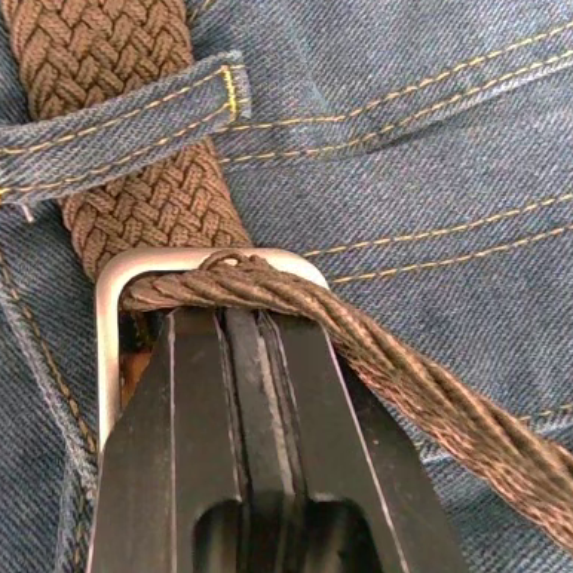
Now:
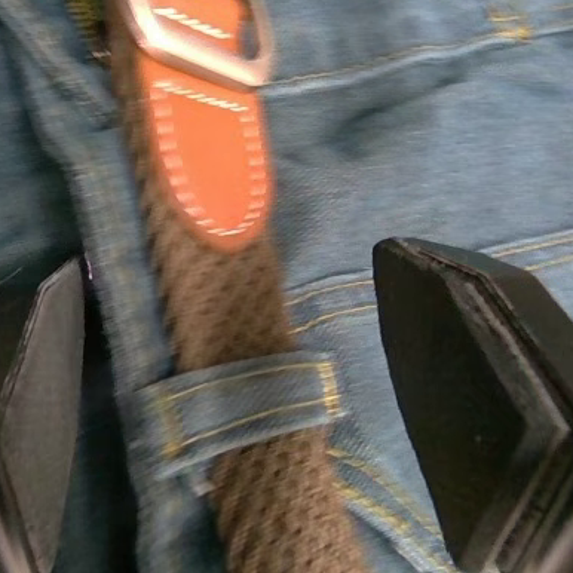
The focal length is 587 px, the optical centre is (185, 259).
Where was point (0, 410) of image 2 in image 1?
on the gripper
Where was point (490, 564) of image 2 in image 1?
on the gripper
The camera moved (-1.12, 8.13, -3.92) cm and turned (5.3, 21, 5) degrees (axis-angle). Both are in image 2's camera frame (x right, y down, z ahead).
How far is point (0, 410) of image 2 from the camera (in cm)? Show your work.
Match in image 1: it moves with the camera, so can't triangulate
Depth by eye ≈ 6.2 cm
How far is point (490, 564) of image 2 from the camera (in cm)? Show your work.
Match in image 1: it moves with the camera, so can't triangulate
Depth by eye ≈ 7.0 cm
